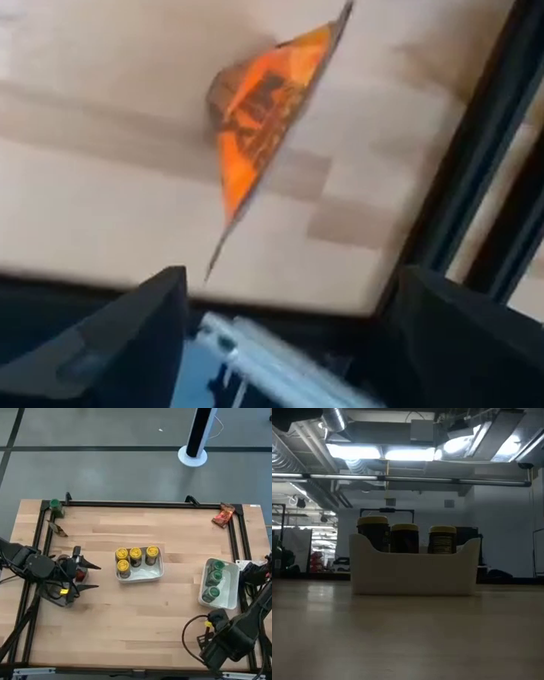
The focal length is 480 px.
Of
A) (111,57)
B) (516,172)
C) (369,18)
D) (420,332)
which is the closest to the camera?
(420,332)

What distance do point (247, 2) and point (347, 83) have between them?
0.064 metres

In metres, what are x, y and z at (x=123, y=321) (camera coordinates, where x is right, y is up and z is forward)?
(-0.023, -0.018, 0.074)

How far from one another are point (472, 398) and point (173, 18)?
188mm

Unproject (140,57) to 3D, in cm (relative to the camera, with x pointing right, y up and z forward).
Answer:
(-5.8, 6.5, 21.1)

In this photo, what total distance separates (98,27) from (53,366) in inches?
6.99

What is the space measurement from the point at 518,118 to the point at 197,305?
22.9 centimetres

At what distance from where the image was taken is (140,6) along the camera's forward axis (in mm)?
202

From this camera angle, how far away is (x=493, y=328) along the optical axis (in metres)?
0.073

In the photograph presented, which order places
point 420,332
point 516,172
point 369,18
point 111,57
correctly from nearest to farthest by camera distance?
point 420,332 → point 111,57 → point 369,18 → point 516,172

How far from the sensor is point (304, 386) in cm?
25.1

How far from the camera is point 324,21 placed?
225 mm

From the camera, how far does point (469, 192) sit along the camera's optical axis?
267mm

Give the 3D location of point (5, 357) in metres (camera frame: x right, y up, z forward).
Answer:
(-0.145, -0.083, 0.254)

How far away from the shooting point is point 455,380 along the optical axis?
79mm

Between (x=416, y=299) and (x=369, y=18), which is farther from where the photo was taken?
(x=369, y=18)

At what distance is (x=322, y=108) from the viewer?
0.798 feet

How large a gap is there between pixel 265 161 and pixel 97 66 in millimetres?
97

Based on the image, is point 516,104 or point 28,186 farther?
point 516,104

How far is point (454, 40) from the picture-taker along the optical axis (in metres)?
0.245

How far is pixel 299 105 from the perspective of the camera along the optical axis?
0.534 ft

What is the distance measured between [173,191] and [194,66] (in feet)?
0.206

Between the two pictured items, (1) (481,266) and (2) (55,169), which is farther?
(1) (481,266)
